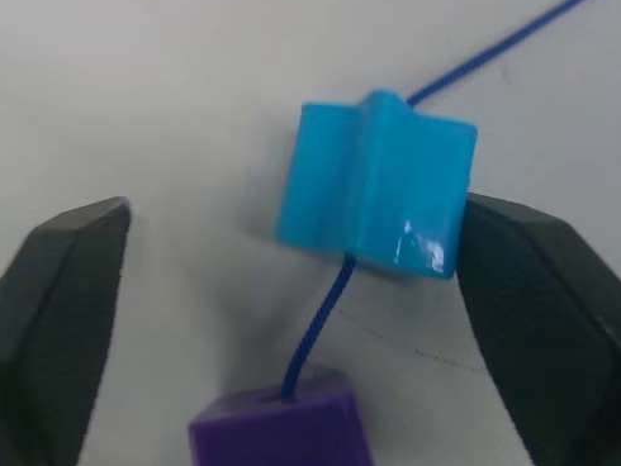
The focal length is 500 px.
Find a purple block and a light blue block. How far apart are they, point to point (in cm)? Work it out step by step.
Purple block: pixel (276, 429), depth ≈ 8.2 cm
Light blue block: pixel (377, 185), depth ≈ 8.5 cm
Offset in the image plane ≈ 4.4 cm
Depth offset = 8.5 - 8.2 = 0.3 cm
Distance = √(offset in the image plane² + depth offset²) = √(4.4² + 0.3²) = 4.4 cm
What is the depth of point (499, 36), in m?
0.12
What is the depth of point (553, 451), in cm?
6.6
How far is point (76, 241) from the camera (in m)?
0.07
